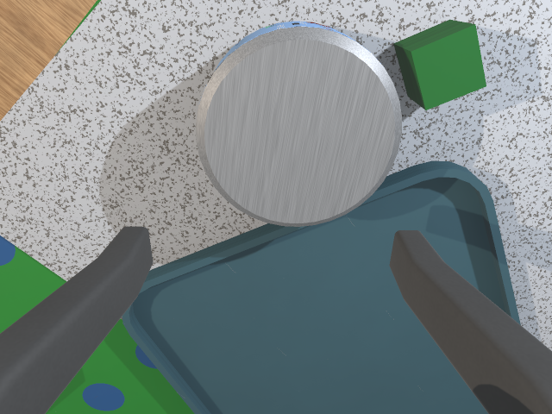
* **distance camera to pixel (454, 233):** 9.1 inches
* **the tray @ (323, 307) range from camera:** 10.0 inches
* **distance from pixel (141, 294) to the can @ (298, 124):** 5.7 inches
